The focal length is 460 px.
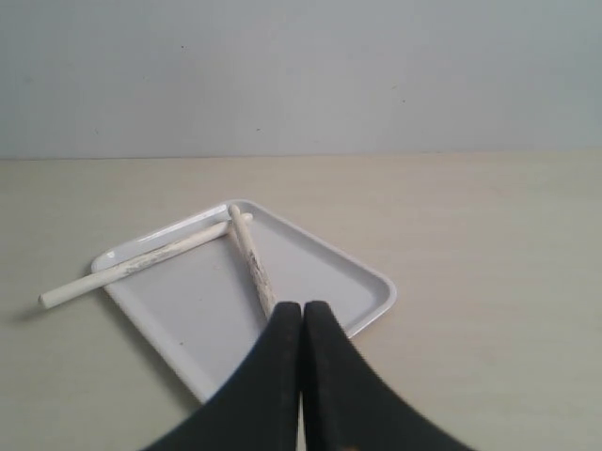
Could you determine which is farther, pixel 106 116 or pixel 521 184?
pixel 106 116

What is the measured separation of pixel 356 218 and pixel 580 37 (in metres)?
0.386

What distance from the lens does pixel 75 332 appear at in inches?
15.81

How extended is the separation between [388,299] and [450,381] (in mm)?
88

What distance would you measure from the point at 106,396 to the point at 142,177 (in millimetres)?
387

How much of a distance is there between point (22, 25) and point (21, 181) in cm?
21.4

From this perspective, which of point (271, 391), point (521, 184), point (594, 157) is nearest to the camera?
point (271, 391)

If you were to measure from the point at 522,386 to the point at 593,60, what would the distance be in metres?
0.496

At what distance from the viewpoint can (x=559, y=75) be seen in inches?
25.11

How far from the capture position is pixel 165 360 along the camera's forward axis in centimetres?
36.7

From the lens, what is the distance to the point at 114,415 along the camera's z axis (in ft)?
1.077

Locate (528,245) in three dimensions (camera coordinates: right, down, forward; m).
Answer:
(0.233, 0.039, 0.476)

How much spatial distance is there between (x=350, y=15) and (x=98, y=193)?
41.0 centimetres

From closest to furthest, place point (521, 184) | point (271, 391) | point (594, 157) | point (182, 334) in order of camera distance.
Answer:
point (271, 391) → point (182, 334) → point (521, 184) → point (594, 157)

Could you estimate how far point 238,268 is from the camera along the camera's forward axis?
468 mm

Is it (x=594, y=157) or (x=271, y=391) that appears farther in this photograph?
(x=594, y=157)

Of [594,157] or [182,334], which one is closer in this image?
[182,334]

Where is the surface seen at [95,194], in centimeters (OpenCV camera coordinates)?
(-27.6, -1.7, 63.0)

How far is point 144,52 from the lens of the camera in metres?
0.634

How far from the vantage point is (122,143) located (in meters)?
0.714

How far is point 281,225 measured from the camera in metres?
0.525

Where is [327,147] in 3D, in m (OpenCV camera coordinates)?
(0.043, -0.091, 0.710)

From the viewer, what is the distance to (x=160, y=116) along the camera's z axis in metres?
0.687
